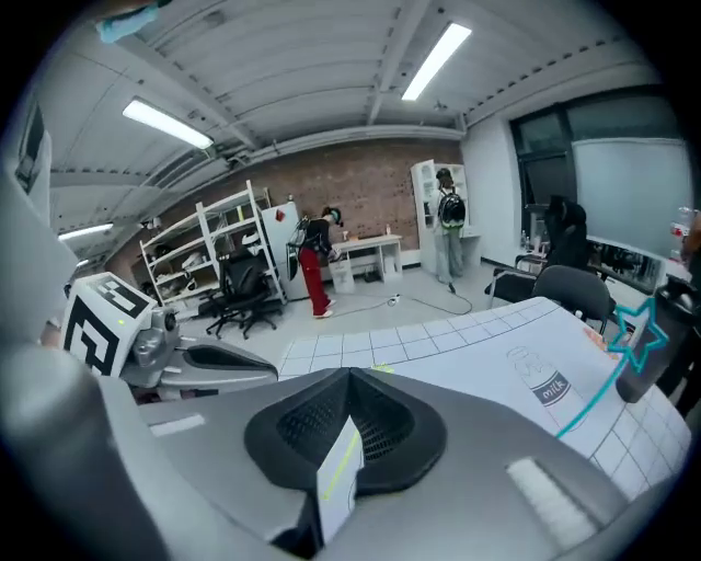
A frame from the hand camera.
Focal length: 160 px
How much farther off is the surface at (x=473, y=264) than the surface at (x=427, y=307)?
86 cm.

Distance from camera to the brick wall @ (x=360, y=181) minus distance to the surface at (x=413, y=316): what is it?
86 cm.

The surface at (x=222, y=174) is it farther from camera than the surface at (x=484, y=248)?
No.

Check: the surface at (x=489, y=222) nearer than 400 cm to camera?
Yes.

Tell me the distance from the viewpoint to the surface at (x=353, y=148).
239 cm.

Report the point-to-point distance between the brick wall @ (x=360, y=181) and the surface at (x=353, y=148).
61 cm.

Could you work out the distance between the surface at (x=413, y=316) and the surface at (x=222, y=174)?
376 cm.

